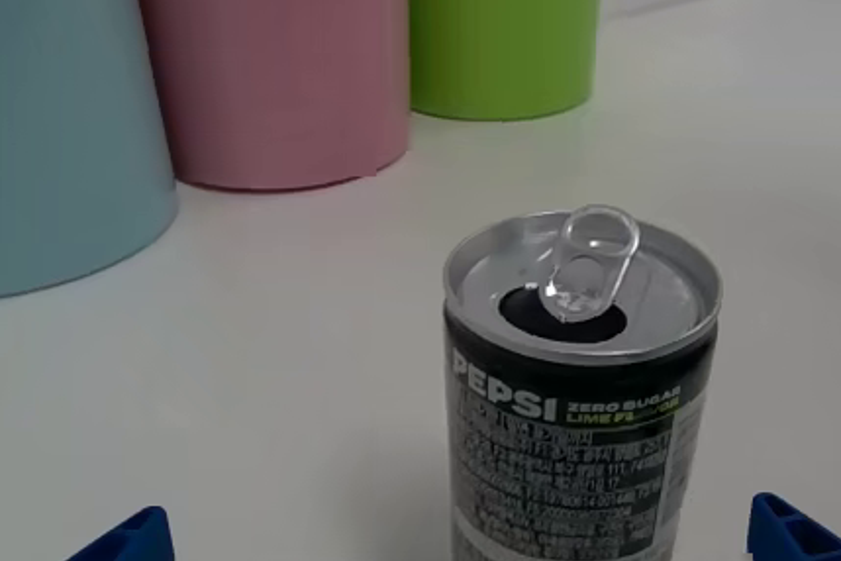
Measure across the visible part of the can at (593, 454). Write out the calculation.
True size ≈ 4.8 cm
Endpoints: (449, 454), (692, 454)
Size in pixels = 692 - 449 = 243 px
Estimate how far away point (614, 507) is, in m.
0.144
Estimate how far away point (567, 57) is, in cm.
51.0
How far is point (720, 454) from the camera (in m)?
0.246
